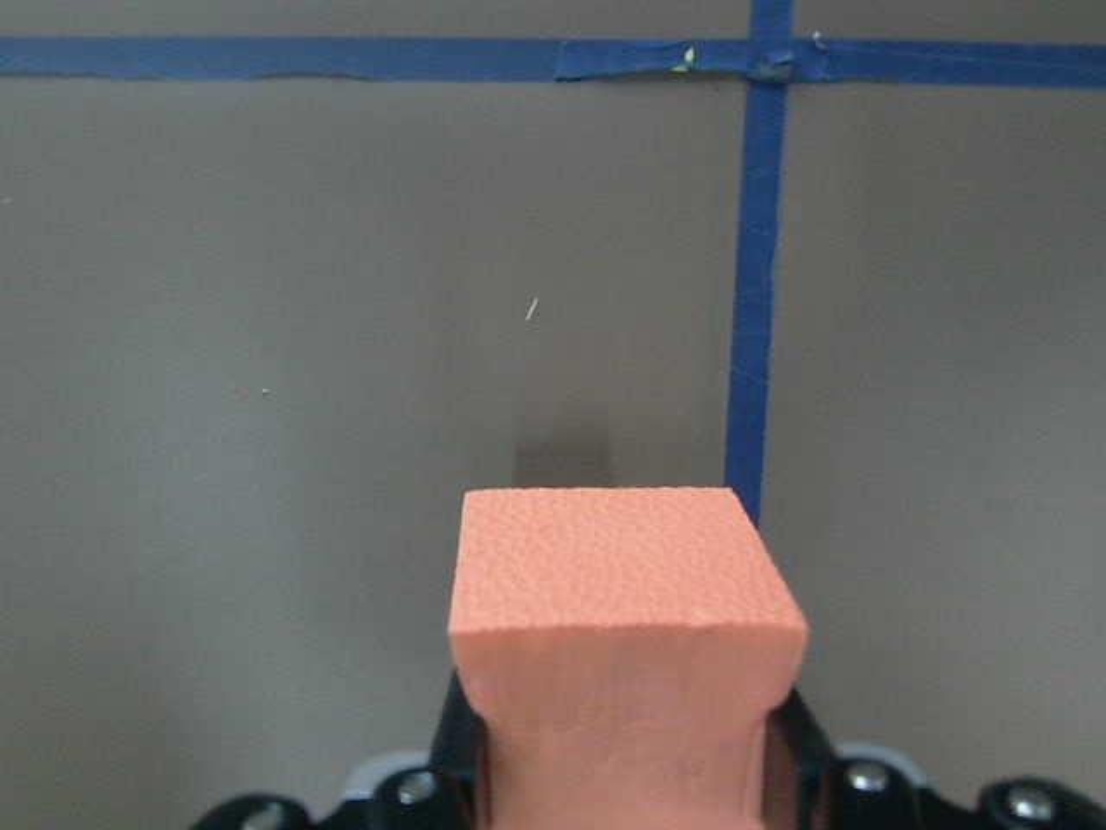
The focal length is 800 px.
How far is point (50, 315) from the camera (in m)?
0.20
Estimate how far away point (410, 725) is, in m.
0.22
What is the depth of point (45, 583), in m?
0.21
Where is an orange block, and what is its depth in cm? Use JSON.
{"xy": [628, 626], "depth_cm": 13.2}
